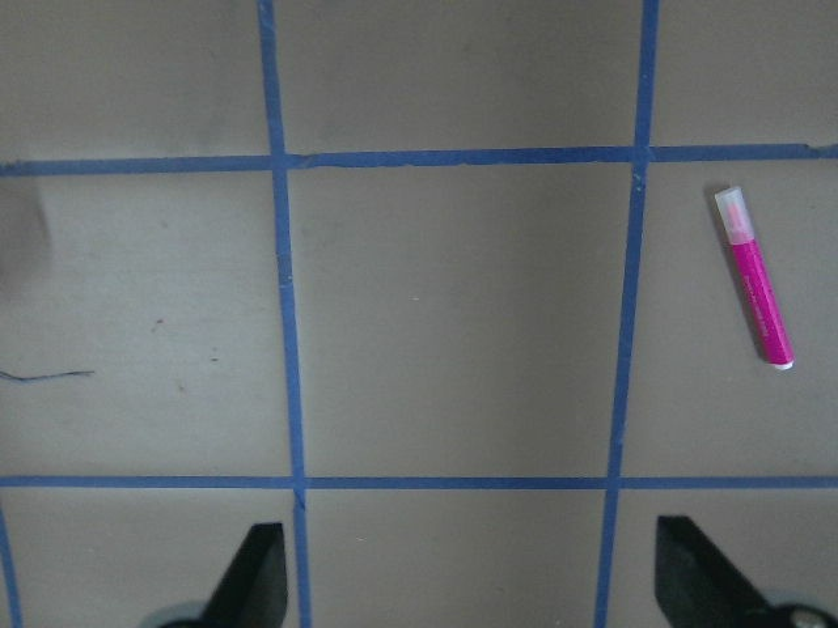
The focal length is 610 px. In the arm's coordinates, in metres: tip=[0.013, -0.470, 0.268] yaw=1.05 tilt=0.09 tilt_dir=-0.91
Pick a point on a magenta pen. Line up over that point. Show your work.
Magenta pen: pixel (731, 203)
Going straight down, the gripper lands at: (451, 320)
Error right in the image ≈ 0.182 m
Error up in the image ≈ 0.078 m
Image right, in the arm's axes = (cos(yaw), sin(yaw)) = (cos(1.05), sin(1.05)) = (0.498, 0.867)
Image up, in the arm's axes = (-sin(yaw), cos(yaw)) = (-0.867, 0.498)
Move = error right * image right + error up * image up = 0.182 * (0.498, 0.867) + 0.078 * (-0.867, 0.498) = (0.023, 0.197) m
New position = tip + move = (0.013, -0.470) + (0.023, 0.197) = (0.036, -0.273) m
Distance to move = sqrt(0.023^2 + 0.197^2) = 0.198 m
Already lined up (within 0.02 m)? 0.198 >= 0.02, so no
